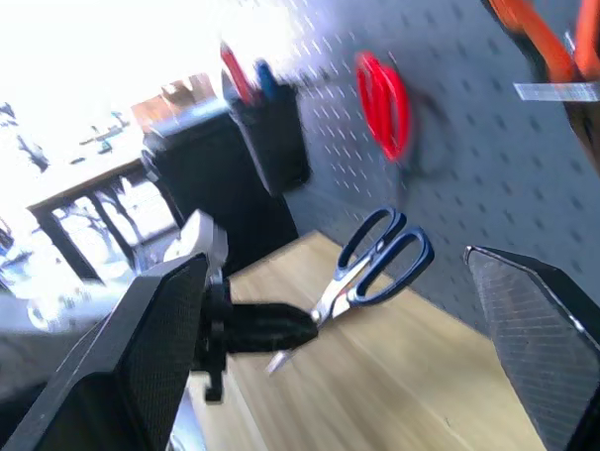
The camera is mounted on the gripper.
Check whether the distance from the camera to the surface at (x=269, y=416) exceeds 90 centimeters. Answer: no
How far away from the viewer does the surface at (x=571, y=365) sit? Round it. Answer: 7 centimeters
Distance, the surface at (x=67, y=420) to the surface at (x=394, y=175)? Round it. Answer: 37 centimeters
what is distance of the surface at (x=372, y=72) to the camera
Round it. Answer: 33 centimeters
